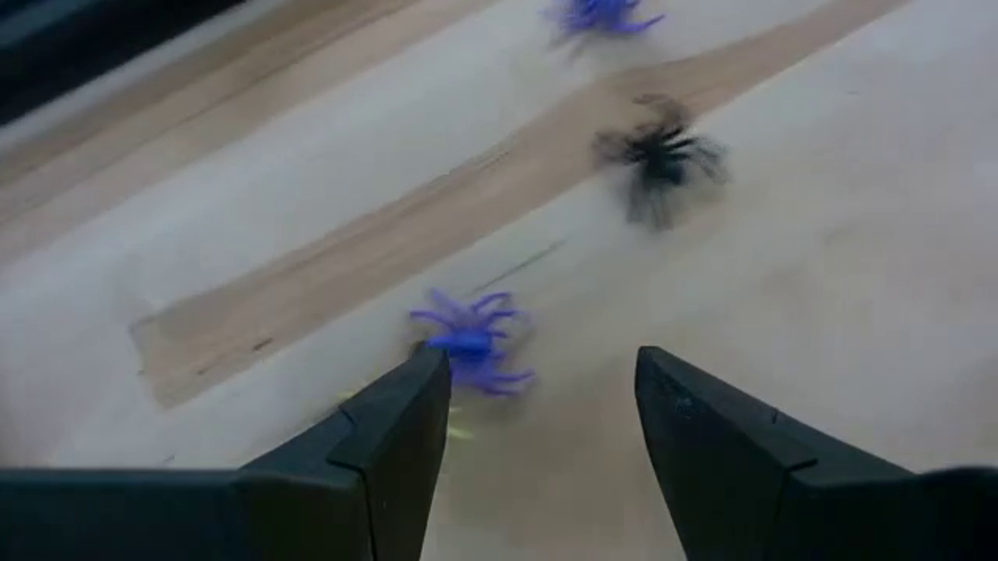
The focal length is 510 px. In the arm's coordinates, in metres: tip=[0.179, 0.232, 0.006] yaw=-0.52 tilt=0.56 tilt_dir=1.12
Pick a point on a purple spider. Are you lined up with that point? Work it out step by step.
Purple spider: pixel (473, 337)
Spot straight below the gripper: (546, 375)
Gap right in the picture ≈ -0.018 m
Gap up in the picture ≈ 0.009 m
Picture right, in the arm's axes = (cos(yaw), sin(yaw)) = (cos(-0.52), sin(-0.52)) = (0.868, -0.497)
Picture up, in the arm's axes = (-sin(yaw), cos(yaw)) = (0.497, 0.868)
Move = gap right × picture right + gap up × picture up = -0.018 × (0.868, -0.497) + 0.009 × (0.497, 0.868) = (-0.011, 0.017) m
Target = tip + move = (0.179, 0.232) + (-0.011, 0.017) = (0.168, 0.249) m
Distance to move = √((-0.011)² + 0.017²) = 0.02025 m
Lined up (within 0.02 m)? 0.02025 ≥ 0.02, so no
